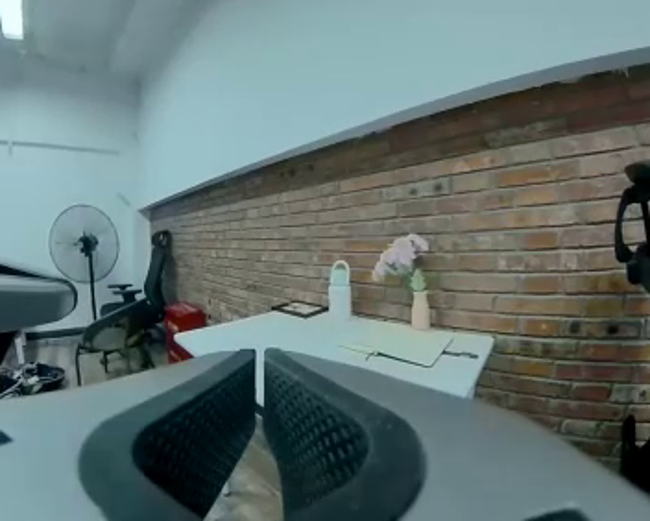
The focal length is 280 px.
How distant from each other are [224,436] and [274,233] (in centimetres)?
132.7

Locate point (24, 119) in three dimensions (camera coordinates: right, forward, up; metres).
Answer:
(-3.041, 1.605, 1.370)

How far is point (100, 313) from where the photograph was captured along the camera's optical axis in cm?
209.2

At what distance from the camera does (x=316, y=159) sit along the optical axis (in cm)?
116.6

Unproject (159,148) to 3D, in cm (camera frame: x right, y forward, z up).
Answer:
(-143.9, 204.7, 96.9)

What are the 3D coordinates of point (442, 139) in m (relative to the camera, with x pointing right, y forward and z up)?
(0.387, 0.837, 0.370)

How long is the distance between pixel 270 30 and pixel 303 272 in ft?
3.85

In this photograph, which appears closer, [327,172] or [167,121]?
[327,172]

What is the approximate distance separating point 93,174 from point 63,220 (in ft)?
2.26

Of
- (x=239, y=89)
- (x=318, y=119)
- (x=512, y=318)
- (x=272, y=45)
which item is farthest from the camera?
(x=239, y=89)

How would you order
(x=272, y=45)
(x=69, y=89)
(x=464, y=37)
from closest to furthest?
(x=464, y=37)
(x=272, y=45)
(x=69, y=89)

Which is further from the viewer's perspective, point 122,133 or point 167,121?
point 122,133

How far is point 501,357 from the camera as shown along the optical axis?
79.7cm

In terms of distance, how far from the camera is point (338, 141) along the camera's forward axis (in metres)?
1.01

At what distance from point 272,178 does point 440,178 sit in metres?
0.82

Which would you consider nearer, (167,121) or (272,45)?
(272,45)

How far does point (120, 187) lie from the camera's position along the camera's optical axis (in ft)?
8.29

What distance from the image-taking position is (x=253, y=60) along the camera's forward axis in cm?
114.4

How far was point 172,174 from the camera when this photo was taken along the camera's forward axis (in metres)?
1.88

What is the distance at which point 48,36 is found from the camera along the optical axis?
1347 millimetres

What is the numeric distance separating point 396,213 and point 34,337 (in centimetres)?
336.0

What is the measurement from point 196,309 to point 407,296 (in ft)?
5.11

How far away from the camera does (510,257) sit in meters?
0.76
